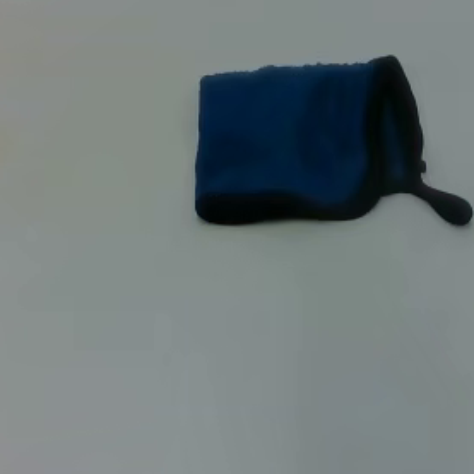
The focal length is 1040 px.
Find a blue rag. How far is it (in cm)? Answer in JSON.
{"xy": [300, 141], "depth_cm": 57.7}
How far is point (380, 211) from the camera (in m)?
0.56
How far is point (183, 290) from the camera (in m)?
0.55
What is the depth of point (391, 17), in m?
0.65
